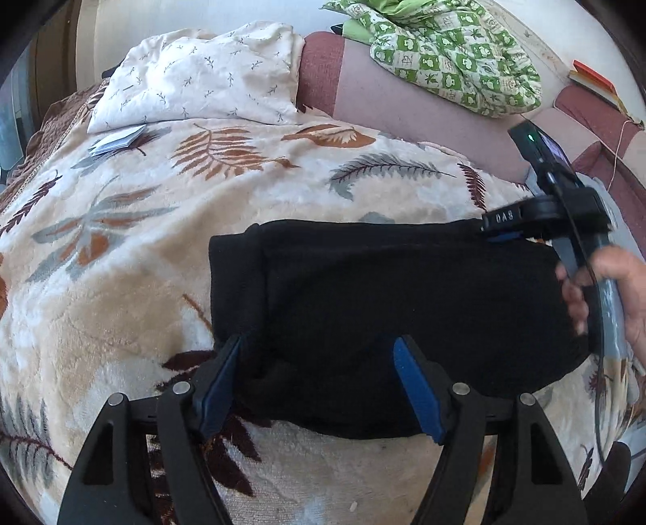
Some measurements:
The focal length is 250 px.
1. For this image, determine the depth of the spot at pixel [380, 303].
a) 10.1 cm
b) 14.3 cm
b) 14.3 cm
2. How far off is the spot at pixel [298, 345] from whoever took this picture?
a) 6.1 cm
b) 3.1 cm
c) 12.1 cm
c) 12.1 cm
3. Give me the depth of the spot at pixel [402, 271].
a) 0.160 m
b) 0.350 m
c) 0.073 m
a) 0.160 m
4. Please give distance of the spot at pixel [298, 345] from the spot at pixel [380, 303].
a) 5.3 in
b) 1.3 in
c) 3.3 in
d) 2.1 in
d) 2.1 in
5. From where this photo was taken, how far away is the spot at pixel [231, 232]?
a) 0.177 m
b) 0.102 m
a) 0.177 m
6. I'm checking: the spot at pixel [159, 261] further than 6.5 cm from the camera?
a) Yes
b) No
a) Yes
